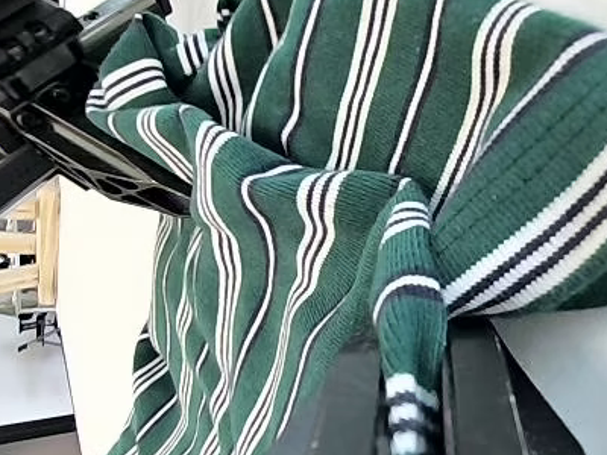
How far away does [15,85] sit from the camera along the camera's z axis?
8.74 inches

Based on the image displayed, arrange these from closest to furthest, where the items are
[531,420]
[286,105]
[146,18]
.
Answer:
[531,420], [286,105], [146,18]

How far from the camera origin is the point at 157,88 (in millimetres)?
192

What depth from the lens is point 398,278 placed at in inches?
2.89

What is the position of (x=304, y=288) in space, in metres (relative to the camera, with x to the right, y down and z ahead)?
(0.000, 0.017, 0.125)

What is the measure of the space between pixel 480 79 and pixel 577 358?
6.0 cm

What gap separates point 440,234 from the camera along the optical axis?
0.08 metres

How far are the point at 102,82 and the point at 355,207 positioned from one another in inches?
5.21

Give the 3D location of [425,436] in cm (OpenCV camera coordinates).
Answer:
(1.6, 2.8, 5.8)

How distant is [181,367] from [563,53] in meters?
0.21

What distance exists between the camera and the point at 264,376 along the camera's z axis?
0.14 metres

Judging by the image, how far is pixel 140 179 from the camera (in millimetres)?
204

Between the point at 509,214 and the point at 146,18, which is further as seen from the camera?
the point at 146,18

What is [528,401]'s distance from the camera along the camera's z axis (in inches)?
2.24

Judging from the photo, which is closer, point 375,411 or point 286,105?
point 375,411

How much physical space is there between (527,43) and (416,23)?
0.110 feet

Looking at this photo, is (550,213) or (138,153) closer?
(550,213)

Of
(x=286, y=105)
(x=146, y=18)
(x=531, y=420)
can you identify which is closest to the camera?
(x=531, y=420)

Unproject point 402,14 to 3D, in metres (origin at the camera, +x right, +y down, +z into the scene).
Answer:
(0.024, -0.050, 0.116)

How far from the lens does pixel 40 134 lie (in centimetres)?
22.4

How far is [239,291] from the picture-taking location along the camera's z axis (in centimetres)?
15.4
